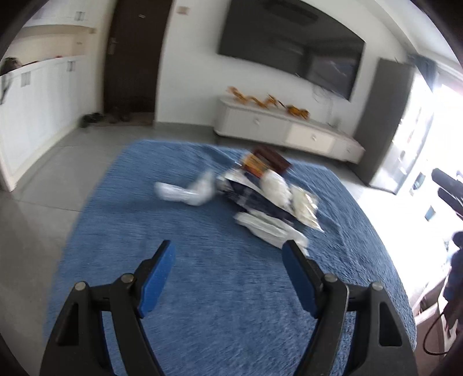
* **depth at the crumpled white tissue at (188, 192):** 0.261 meters.
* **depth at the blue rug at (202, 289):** 0.185 meters.
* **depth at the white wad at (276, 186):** 0.282 meters.
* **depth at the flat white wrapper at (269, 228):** 0.257 meters.
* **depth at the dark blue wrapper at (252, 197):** 0.281 meters.
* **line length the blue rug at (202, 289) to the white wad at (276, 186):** 0.190 meters.
